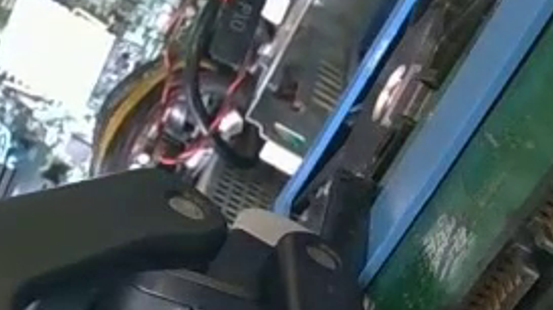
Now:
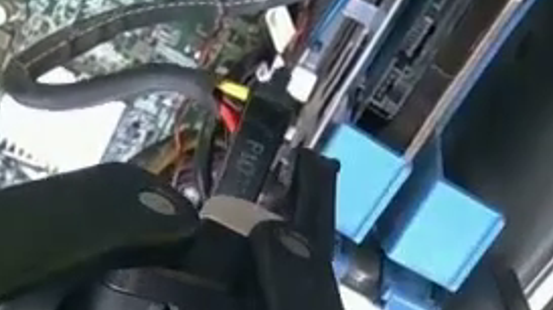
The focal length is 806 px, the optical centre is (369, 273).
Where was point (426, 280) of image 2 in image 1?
hidden
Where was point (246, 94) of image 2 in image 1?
out of view
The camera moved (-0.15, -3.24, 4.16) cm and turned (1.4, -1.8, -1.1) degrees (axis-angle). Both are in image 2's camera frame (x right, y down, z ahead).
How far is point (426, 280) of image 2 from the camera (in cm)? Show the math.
Same point in image 1: hidden, so can't triangulate
Estimated depth ≈ 22.4 cm
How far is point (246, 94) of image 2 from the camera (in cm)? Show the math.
Same point in image 1: out of view, so can't triangulate
Estimated depth ≈ 14.0 cm
